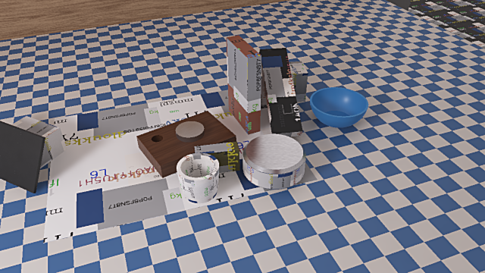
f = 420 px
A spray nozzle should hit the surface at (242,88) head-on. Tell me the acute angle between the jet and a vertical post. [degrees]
90 deg
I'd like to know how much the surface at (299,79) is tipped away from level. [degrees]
90 deg
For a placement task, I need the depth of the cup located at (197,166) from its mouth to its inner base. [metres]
0.038 metres
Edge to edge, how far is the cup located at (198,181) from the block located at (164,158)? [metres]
0.027 metres
